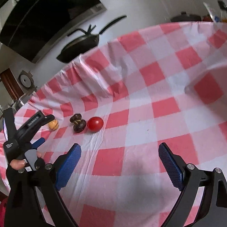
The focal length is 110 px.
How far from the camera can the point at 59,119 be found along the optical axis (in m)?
0.416

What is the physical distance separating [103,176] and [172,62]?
0.959ft

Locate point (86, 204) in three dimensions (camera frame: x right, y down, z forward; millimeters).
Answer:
(-44, 139, 118)

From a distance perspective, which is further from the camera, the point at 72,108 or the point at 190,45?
the point at 72,108

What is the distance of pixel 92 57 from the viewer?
0.268 m

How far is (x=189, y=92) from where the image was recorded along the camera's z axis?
0.652 feet

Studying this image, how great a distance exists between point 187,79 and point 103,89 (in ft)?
0.786

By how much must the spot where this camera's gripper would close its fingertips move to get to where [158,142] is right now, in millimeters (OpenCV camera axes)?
(63, 7, 29)

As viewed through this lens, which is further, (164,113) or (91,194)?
(164,113)

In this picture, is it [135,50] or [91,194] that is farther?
[135,50]

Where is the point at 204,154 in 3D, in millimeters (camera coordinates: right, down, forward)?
(124, 55, 100)

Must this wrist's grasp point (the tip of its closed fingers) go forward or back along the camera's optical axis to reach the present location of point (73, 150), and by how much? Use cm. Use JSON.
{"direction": "back", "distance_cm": 3.2}

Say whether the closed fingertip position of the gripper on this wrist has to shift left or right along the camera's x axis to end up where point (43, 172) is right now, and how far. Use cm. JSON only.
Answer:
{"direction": "left", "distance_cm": 6.3}

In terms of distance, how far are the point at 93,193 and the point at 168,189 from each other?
0.365 feet

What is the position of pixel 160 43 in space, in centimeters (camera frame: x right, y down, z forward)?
(11.6, -17.9, 21.0)

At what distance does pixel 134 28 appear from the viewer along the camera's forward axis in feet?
2.080

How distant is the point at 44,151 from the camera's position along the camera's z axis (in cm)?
30.2

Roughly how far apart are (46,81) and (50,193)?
1263mm

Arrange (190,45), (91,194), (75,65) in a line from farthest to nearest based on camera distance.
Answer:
(75,65), (190,45), (91,194)

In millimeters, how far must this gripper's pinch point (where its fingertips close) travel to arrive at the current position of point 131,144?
59

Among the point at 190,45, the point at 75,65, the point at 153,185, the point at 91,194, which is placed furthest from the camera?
the point at 75,65

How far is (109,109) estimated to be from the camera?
1.013 feet

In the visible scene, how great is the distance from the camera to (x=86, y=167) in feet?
0.590

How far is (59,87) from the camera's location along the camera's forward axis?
0.351m

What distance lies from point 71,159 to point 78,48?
0.585 meters

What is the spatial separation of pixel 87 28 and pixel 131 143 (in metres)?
0.929

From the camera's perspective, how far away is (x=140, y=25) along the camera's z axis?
605mm
